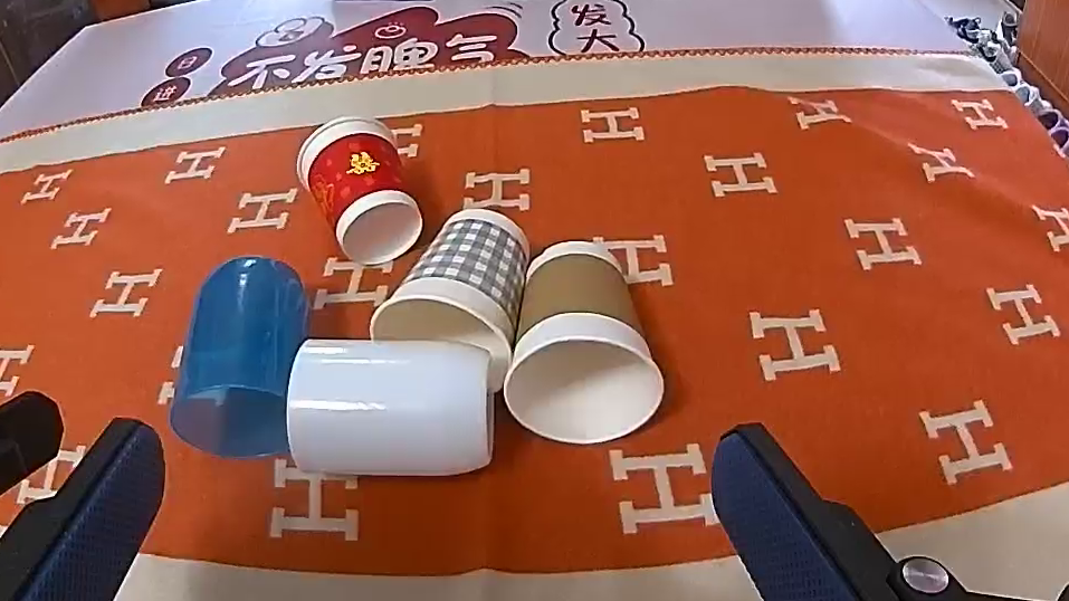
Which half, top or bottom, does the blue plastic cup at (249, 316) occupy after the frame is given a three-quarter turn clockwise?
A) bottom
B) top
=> A
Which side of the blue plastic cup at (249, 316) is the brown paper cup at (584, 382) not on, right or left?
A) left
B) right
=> A
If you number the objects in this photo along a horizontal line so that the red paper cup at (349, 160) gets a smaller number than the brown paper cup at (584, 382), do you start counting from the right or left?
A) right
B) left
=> B
